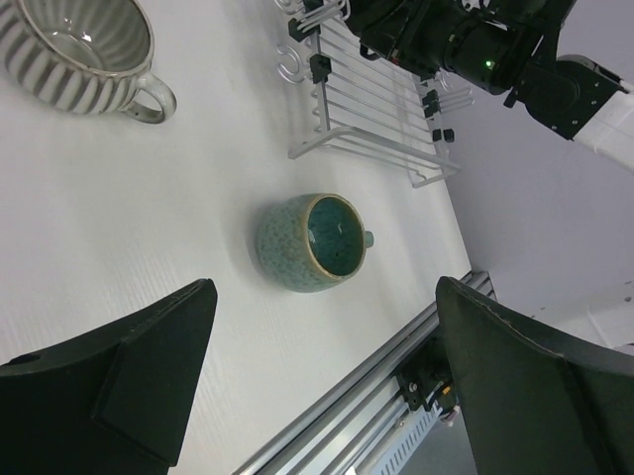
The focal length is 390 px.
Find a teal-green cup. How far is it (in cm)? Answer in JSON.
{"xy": [295, 237], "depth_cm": 37.3}
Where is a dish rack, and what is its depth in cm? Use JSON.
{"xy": [379, 114], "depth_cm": 66.1}
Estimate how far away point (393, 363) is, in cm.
55.7
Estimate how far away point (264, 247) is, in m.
0.402
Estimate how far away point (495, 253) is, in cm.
82.4
